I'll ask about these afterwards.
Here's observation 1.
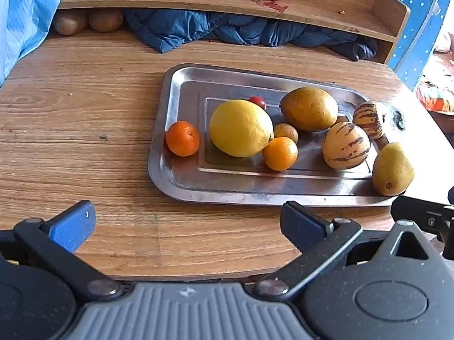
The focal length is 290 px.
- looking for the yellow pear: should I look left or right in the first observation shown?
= right
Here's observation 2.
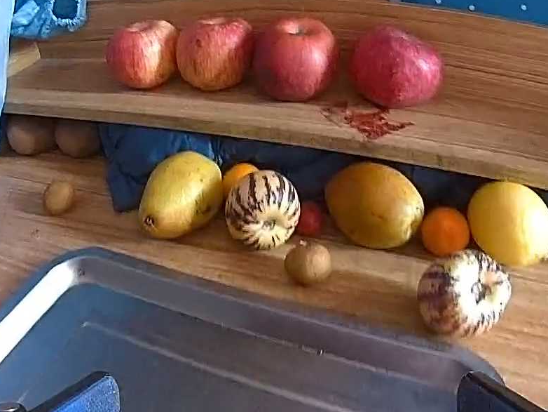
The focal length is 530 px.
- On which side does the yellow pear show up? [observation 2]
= left
